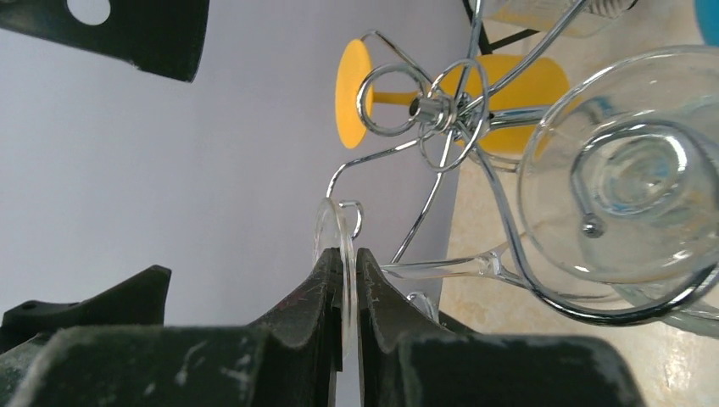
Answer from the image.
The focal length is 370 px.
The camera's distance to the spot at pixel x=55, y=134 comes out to 49 cm.
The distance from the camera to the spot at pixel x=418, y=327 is 8 cm.
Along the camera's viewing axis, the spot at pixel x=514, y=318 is 52 cm out.
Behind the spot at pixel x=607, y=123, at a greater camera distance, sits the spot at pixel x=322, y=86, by 54 cm.
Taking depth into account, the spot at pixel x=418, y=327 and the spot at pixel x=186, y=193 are 56 cm apart.
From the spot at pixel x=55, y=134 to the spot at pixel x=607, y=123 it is 63 cm.
